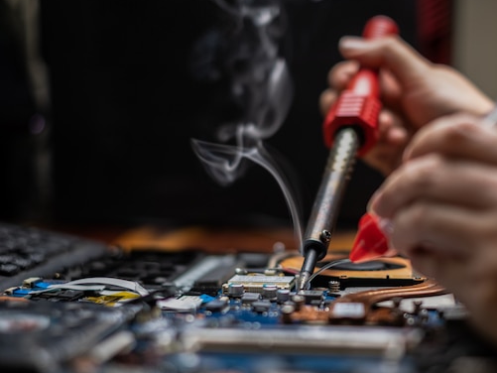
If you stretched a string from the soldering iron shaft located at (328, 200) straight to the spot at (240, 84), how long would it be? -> ~25.8cm
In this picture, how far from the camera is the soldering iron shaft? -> The camera is 61.7cm from the soldering iron shaft.
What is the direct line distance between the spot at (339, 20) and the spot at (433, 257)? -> It comes to 43.1cm.
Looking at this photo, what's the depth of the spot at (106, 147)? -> Somewhere near 90.8cm.
